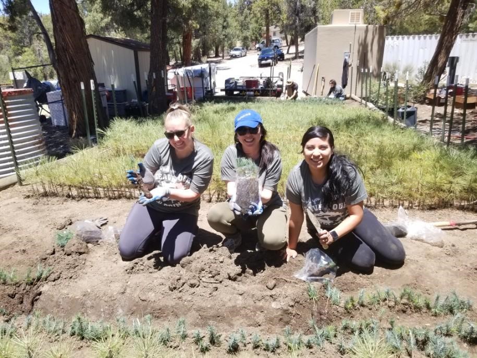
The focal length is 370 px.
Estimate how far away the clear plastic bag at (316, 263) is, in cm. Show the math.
Endpoints: (294, 273), (336, 273)
Real span ≈ 30.4 cm
Span in pixels = 336 − 294 = 42 px
Depth = focal length × real span / span in pixels = 370 × 30.4 / 42 = 267.8 cm
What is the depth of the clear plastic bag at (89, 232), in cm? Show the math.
Endpoints: (73, 231), (101, 231)
Real span ≈ 25.8 cm
Span in pixels = 101 − 73 = 28 px
Depth = focal length × real span / span in pixels = 370 × 25.8 / 28 = 340.9 cm
